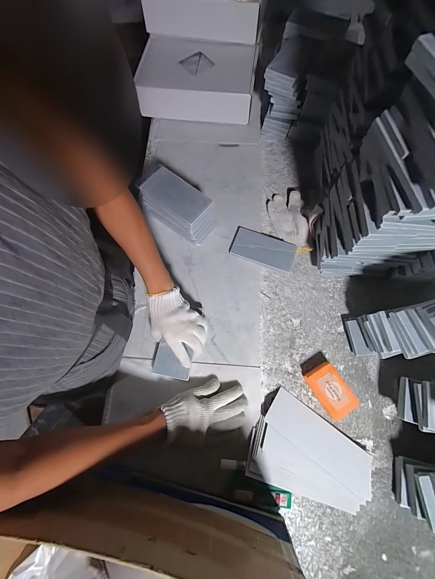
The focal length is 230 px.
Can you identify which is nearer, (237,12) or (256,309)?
(256,309)

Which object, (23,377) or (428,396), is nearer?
(23,377)

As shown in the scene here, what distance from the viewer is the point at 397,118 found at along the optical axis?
0.293 metres

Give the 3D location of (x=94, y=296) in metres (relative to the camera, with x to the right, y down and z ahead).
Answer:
(-0.149, 0.009, 0.276)

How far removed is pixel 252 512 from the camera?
387 mm

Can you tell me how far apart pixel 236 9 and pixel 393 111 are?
0.664m

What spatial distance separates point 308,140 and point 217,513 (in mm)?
893

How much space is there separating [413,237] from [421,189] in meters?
0.119

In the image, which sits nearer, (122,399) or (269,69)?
(122,399)

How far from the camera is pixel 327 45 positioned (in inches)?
24.35

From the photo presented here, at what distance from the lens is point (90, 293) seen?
0.870 feet

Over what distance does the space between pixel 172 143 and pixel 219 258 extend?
413 millimetres

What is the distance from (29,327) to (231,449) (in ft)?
1.320

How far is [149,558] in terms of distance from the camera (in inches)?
9.59

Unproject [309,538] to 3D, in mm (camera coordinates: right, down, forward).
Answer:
(164, 446, 407)

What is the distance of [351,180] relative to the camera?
405 millimetres

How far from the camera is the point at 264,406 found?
46.3 centimetres

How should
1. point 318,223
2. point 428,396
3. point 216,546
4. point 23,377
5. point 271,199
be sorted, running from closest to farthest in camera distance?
point 23,377
point 216,546
point 428,396
point 318,223
point 271,199

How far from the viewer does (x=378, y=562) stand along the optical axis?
0.397m

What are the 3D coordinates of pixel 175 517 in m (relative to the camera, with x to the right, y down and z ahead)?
(-0.058, 0.317, 0.317)

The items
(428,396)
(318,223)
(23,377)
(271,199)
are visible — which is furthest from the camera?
(271,199)

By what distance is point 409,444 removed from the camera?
0.444 metres

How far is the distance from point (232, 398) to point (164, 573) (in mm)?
241
